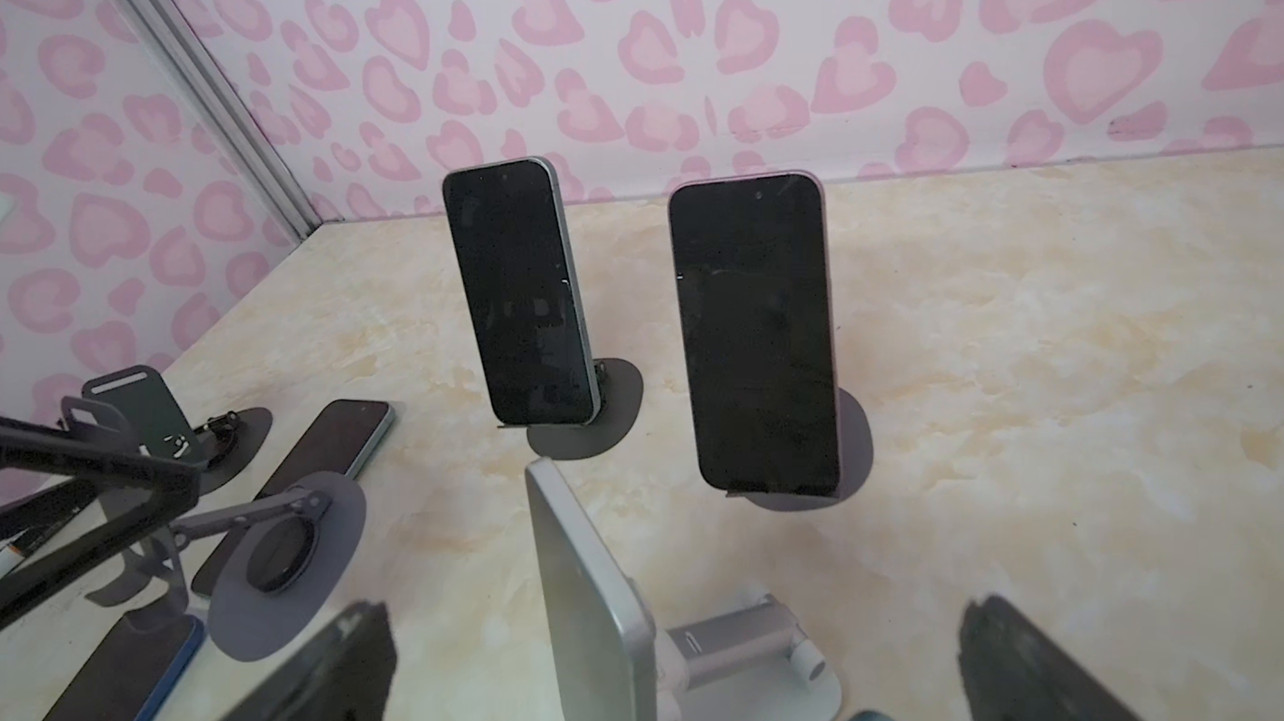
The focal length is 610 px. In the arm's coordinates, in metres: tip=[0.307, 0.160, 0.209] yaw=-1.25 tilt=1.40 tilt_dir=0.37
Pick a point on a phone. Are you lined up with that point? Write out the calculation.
Phone: at (503, 199)
Spot straight below the gripper: below the image
Error right in the image ≈ -0.105 m
Error up in the image ≈ 0.250 m
Image right, in the arm's axes = (cos(yaw), sin(yaw)) = (cos(-1.25), sin(-1.25)) = (0.315, -0.949)
Image up, in the arm's axes = (-sin(yaw), cos(yaw)) = (0.949, 0.315)
Move = error right · image right + error up · image up = -0.105 · (0.315, -0.949) + 0.250 · (0.949, 0.315) = (0.204, 0.178) m
New position = tip + move = (0.307, 0.160) + (0.204, 0.178) = (0.511, 0.338) m
Length of the move = √(0.204² + 0.178²) = 0.271 m
Lined up (within 0.02 m)? 0.271 ≥ 0.02, so no
